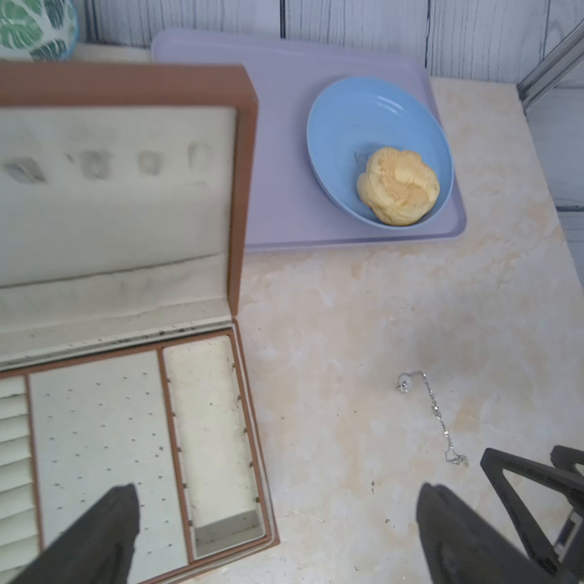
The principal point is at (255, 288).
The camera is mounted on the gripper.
- Give the position of the yellow pastry in the camera frame (x forward, y left, z up), in m.
= (0.375, -0.149, 0.133)
